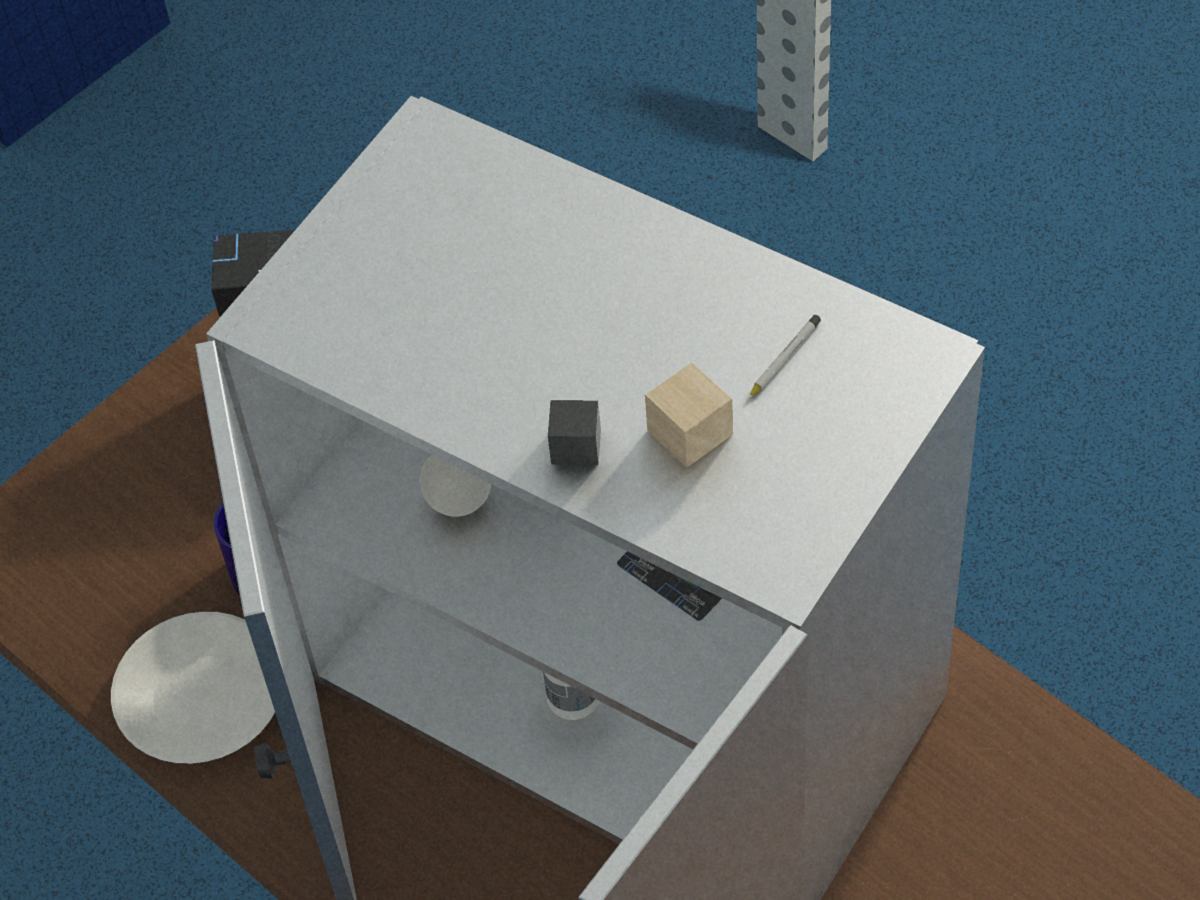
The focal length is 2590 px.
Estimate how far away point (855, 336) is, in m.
1.855
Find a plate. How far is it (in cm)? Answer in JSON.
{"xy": [191, 689], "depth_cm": 229.8}
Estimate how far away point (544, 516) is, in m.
2.075
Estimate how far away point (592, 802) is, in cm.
220.0
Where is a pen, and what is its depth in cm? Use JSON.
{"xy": [785, 354], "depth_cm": 184.1}
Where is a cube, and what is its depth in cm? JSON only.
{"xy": [689, 414], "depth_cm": 177.2}
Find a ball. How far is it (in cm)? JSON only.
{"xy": [451, 488], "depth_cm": 203.7}
